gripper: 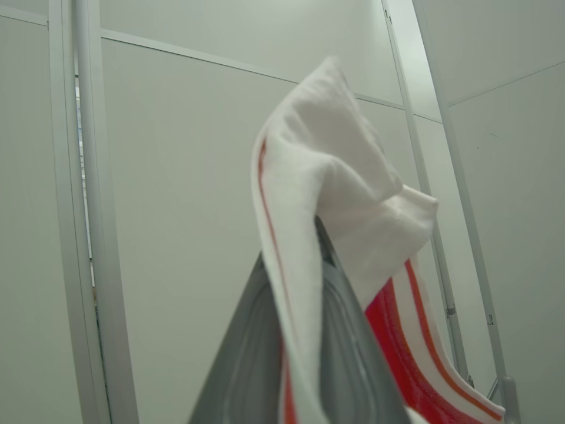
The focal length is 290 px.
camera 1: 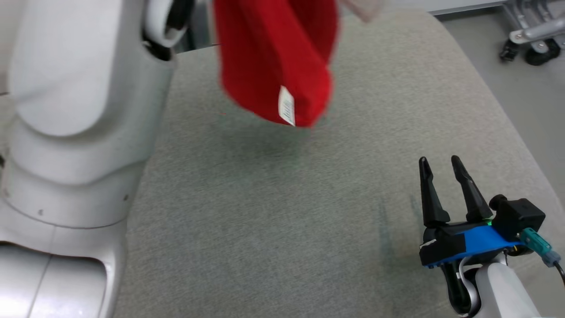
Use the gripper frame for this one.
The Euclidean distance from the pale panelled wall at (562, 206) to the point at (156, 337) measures 939 mm.
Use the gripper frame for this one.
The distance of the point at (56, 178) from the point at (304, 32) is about 632 mm.
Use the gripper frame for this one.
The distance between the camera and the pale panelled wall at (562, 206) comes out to 654 mm.
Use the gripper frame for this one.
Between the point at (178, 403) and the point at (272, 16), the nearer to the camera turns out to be the point at (178, 403).
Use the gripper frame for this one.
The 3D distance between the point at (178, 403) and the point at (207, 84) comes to 570 mm.
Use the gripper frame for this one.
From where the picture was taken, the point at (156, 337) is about 468 mm away.
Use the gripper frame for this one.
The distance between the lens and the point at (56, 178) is 433 mm.
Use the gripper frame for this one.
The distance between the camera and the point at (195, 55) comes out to 564 mm.
